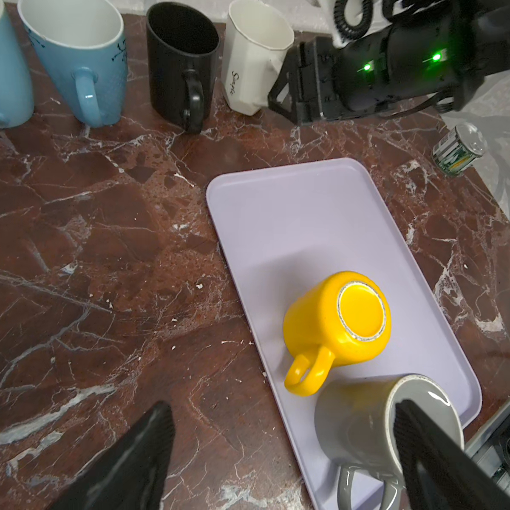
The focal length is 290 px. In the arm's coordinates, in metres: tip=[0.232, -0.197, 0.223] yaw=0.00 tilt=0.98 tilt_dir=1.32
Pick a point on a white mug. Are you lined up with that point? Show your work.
White mug: pixel (262, 54)
Spot straight below the gripper: (204, 414)
Error right in the picture ≈ 0.013 m
Error up in the picture ≈ 0.358 m
Picture right, in the arm's axes = (cos(yaw), sin(yaw)) = (cos(0.00), sin(0.00)) = (1.000, 0.000)
Picture up, in the arm's axes = (-sin(yaw), cos(yaw)) = (0.000, 1.000)
Move = error right × picture right + error up × picture up = 0.013 × (1.000, 0.000) + 0.358 × (0.000, 1.000) = (0.013, 0.358) m
New position = tip + move = (0.232, -0.197) + (0.013, 0.358) = (0.245, 0.161) m
Distance to move = √(0.013² + 0.358²) = 0.358 m
Lined up (within 0.02 m)? 0.358 ≥ 0.02, so no
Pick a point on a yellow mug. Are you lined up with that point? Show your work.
Yellow mug: pixel (338, 321)
Spot straight below the gripper: (204, 414)
Error right in the picture ≈ 0.093 m
Error up in the picture ≈ 0.066 m
Picture right, in the arm's axes = (cos(yaw), sin(yaw)) = (cos(0.00), sin(0.00)) = (1.000, 0.000)
Picture up, in the arm's axes = (-sin(yaw), cos(yaw)) = (0.000, 1.000)
Move = error right × picture right + error up × picture up = 0.093 × (1.000, 0.000) + 0.066 × (0.000, 1.000) = (0.093, 0.066) m
New position = tip + move = (0.232, -0.197) + (0.093, 0.066) = (0.325, -0.131) m
Distance to move = √(0.093² + 0.066²) = 0.114 m
Lined up (within 0.02 m)? 0.114 ≥ 0.02, so no
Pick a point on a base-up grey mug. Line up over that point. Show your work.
Base-up grey mug: pixel (355, 409)
Spot straight below the gripper: (204, 414)
Error right in the picture ≈ 0.117 m
Error up in the picture ≈ 0.002 m
Picture right, in the arm's axes = (cos(yaw), sin(yaw)) = (cos(0.00), sin(0.00)) = (1.000, 0.000)
Picture up, in the arm's axes = (-sin(yaw), cos(yaw)) = (0.000, 1.000)
Move = error right × picture right + error up × picture up = 0.117 × (1.000, 0.000) + 0.002 × (0.000, 1.000) = (0.117, 0.002) m
New position = tip + move = (0.232, -0.197) + (0.117, 0.002) = (0.349, -0.195) m
Distance to move = √(0.117² + 0.002²) = 0.117 m
Lined up to begin with (within 0.02 m)? 0.117 ≥ 0.02, so no
